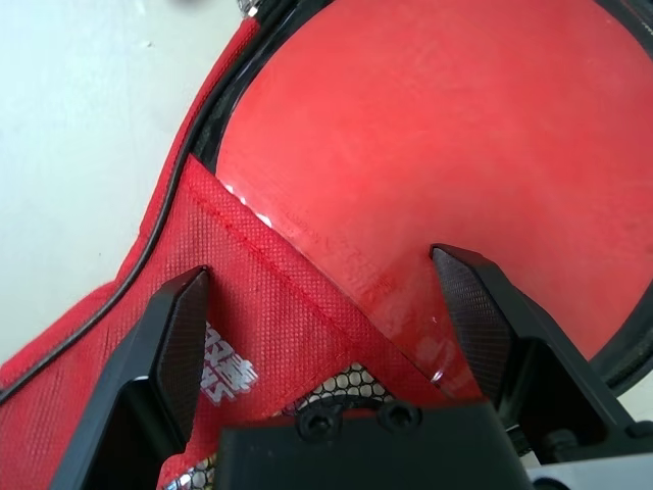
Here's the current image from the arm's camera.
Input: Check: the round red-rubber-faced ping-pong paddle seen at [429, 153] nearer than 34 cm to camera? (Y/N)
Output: Y
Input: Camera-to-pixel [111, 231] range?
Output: 14.2 cm
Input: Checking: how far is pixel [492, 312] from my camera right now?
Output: 9.1 cm
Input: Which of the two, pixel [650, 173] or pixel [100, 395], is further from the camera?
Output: pixel [650, 173]
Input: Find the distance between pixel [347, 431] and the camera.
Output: 6.3 cm
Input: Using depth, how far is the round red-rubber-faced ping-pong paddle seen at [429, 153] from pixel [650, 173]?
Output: 7.4 cm
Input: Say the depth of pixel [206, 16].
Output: 15.2 cm
